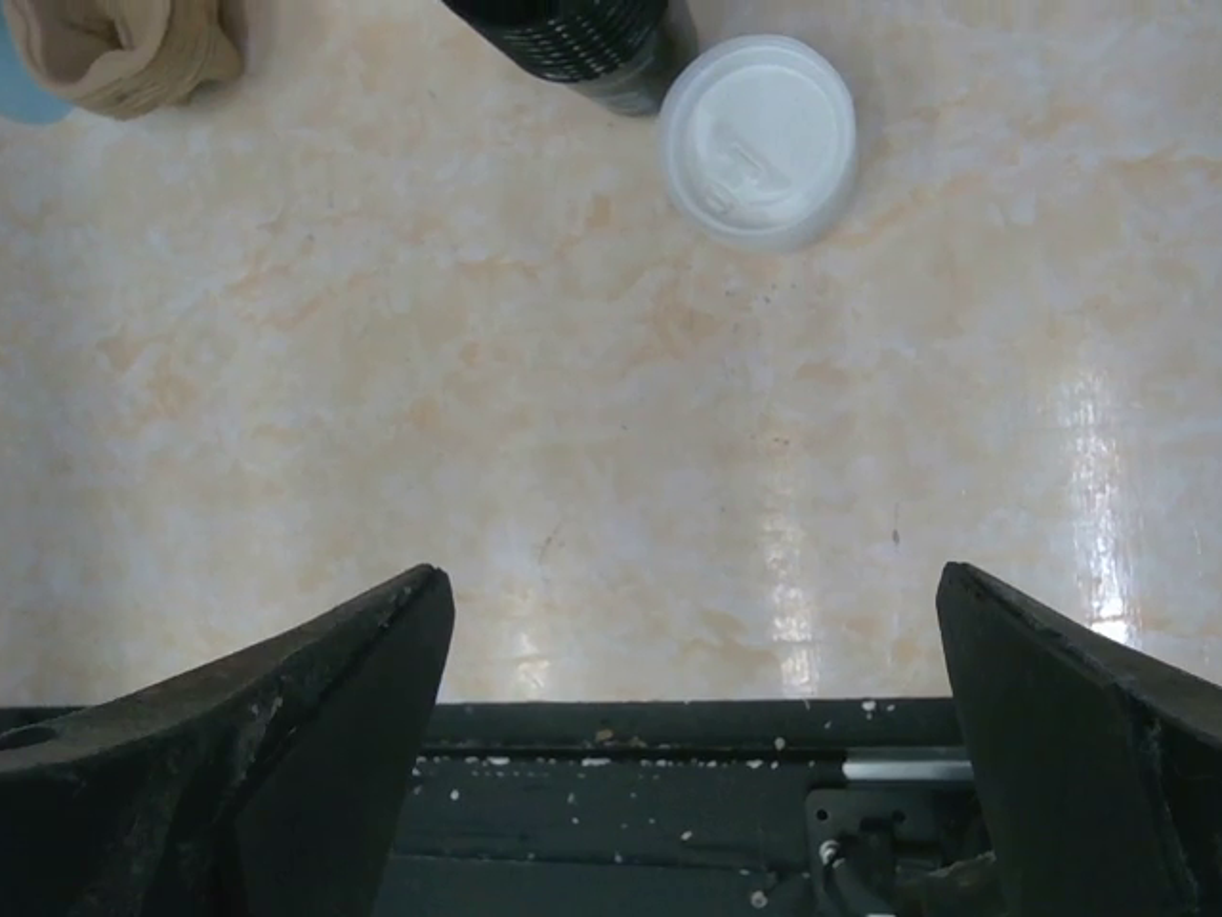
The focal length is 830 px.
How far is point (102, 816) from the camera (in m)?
0.06
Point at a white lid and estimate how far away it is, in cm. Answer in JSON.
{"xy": [757, 123], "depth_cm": 39.0}
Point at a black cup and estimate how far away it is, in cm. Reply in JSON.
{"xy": [598, 46], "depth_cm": 33.7}
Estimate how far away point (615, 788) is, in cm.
47.8
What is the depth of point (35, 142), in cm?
55.2
